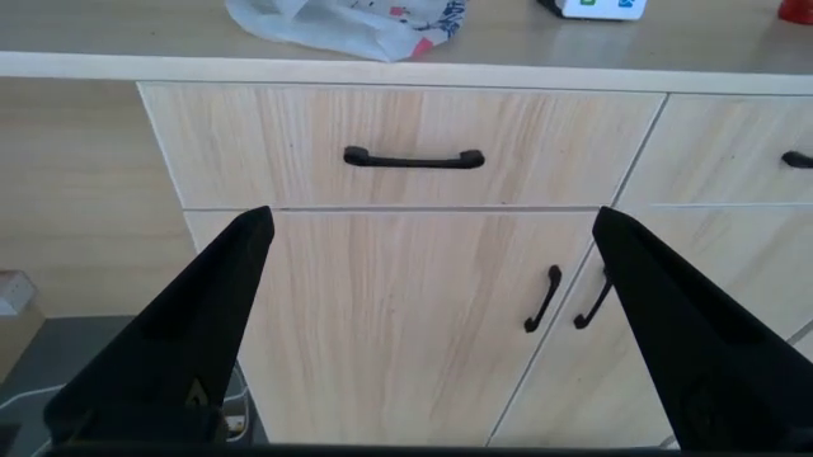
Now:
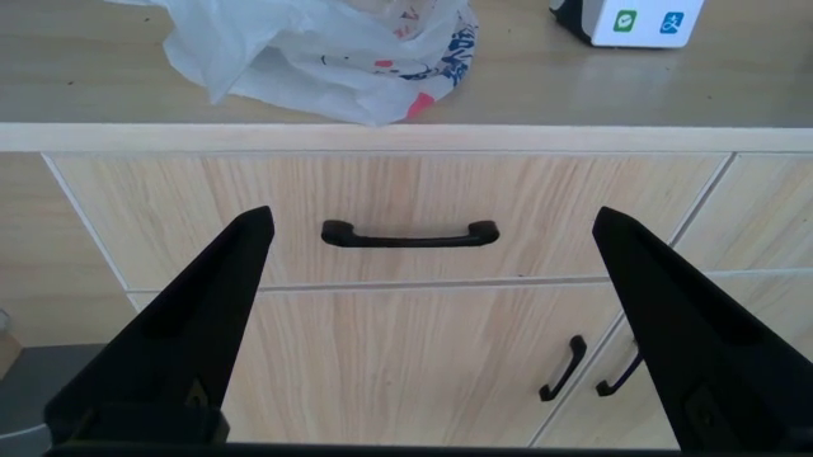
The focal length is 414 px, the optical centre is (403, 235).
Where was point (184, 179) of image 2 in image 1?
[240, 106]
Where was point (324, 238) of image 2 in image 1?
[346, 159]
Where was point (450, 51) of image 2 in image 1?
[445, 15]
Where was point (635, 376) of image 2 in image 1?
[605, 307]
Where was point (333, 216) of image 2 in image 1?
[353, 141]
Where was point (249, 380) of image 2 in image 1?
[274, 303]
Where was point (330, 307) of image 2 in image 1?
[347, 229]
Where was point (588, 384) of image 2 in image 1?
[567, 317]
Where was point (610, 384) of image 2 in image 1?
[584, 315]
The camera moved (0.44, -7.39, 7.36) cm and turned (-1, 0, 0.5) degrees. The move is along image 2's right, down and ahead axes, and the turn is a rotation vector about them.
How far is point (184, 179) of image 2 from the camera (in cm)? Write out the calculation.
Match in image 1: (240, 106)
Lens distortion: small
Without the rotation = (240, 106) rotated by (1, 0, -0.5) degrees = (238, 99)
Parallax in y = 99 - 179 = -80 px
Pixels from centre = 99 - 235 = -136 px
Depth = (focal length × move down - pixels from centre × move ahead) / parallax = (414 × (-7.39) - (-136) × 7.36) / (-80) = (-3059.46 - (-1000.96)) / (-80) = -2058.5 / (-80) = 25.7 cm
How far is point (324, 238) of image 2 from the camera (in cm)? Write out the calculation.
Match in image 1: (346, 159)
Lens distortion: small
Without the rotation = (346, 159) rotated by (1, 0, -0.5) degrees = (345, 152)
Parallax in y = 152 - 238 = -86 px
Pixels from centre = 152 - 235 = -83 px
Depth = (focal length × move down - pixels from centre × move ahead) / parallax = (414 × (-7.39) - (-83) × 7.36) / (-86) = (-3059.46 - (-610.88)) / (-86) = -2448.58 / (-86) = 28.5 cm
